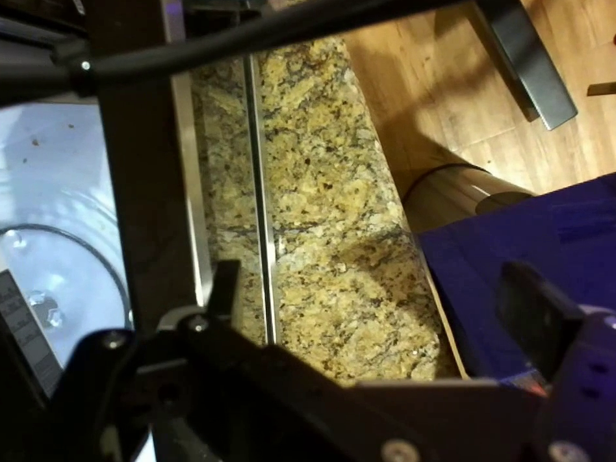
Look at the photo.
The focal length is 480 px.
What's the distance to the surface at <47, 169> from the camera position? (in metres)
About 0.423 m from the camera.
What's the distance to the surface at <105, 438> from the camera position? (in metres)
About 0.080 m from the camera.
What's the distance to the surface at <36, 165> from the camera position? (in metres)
About 0.421 m from the camera.
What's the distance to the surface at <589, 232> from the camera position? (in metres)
About 0.531 m from the camera.
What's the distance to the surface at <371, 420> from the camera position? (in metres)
About 0.076 m from the camera.
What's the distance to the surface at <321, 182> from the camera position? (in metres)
About 0.482 m from the camera.
